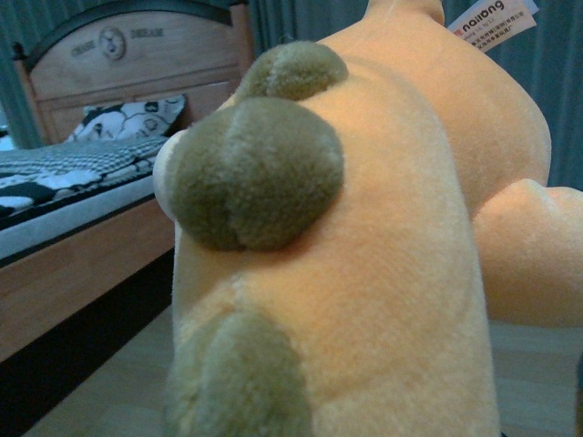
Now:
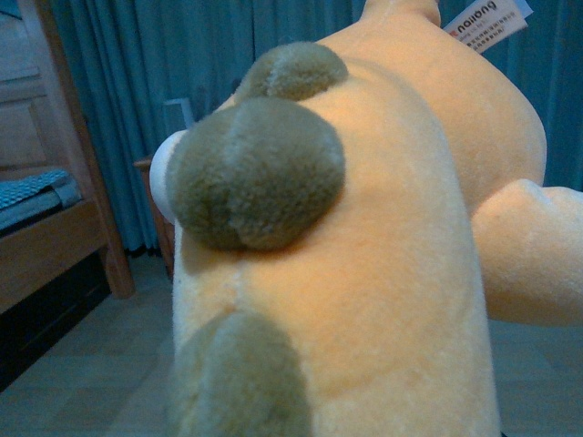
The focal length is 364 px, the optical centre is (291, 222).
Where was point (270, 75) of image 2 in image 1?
[269, 74]
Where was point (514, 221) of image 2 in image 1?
[516, 223]
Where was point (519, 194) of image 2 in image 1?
[521, 195]
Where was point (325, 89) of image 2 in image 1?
[325, 89]
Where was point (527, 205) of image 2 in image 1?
[530, 206]
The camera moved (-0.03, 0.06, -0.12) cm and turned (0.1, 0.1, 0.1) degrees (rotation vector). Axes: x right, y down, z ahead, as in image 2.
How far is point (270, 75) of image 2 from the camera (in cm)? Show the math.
Same point in image 1: (269, 74)
Lens distortion: small
Without the rotation = (269, 74) rotated by (-0.1, -0.1, -0.1) degrees = (268, 75)
Parallax in x = 268 - 270 = -2 px, too small to triangulate
Estimated depth ≈ 7.8 cm
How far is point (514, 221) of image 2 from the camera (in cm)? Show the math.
Same point in image 1: (516, 223)
Lens distortion: small
Without the rotation = (516, 223) rotated by (-0.1, -0.1, -0.1) degrees = (515, 223)
Parallax in y = 223 - 221 = 2 px, too small to triangulate
Estimated depth ≈ 11.3 cm
